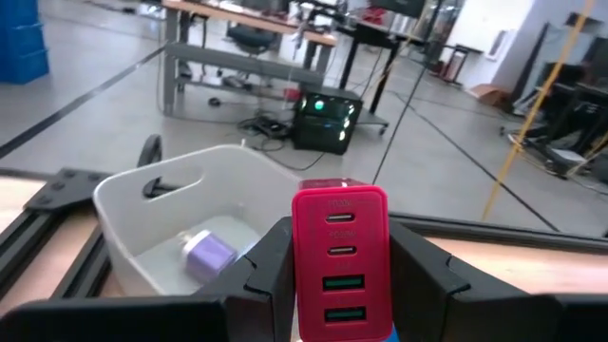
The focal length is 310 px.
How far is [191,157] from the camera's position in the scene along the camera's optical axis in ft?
0.875

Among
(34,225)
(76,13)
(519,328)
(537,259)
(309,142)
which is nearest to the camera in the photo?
(519,328)

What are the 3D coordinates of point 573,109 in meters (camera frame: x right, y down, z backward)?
(3.141, -0.759, -3.585)

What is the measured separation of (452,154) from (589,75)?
6.161 feet

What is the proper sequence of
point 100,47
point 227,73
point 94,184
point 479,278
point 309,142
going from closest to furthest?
point 479,278 < point 94,184 < point 309,142 < point 227,73 < point 100,47

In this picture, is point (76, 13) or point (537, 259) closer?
point (537, 259)

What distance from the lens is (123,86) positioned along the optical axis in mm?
2694

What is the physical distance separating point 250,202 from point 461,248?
0.270 m

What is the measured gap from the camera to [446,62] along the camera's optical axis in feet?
20.862

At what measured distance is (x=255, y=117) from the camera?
2711mm

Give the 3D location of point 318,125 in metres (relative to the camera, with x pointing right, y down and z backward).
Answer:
(0.097, -0.381, -2.432)

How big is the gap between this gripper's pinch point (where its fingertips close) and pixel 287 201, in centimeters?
17.7

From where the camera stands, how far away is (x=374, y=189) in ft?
0.294

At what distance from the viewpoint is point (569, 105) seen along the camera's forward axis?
3527 mm

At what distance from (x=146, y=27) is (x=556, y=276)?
5757 millimetres

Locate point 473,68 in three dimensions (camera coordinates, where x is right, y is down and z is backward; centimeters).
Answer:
(332.3, -209.4, -607.6)

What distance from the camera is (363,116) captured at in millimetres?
3158

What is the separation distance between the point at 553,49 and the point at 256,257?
6425 mm

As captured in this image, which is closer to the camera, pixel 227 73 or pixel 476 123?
pixel 227 73

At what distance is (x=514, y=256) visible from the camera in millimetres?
401

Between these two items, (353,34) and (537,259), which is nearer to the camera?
(537,259)

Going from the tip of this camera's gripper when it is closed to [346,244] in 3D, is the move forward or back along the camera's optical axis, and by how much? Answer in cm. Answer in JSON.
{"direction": "back", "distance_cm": 2.1}

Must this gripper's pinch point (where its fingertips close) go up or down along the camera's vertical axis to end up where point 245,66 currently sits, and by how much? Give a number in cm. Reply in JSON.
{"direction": "up", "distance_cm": 85.6}

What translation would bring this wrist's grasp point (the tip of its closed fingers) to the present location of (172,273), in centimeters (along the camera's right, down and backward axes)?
(-12.1, 6.3, -14.4)

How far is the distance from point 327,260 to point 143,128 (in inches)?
94.67

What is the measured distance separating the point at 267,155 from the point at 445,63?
562.1 centimetres

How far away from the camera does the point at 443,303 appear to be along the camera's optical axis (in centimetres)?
6.1
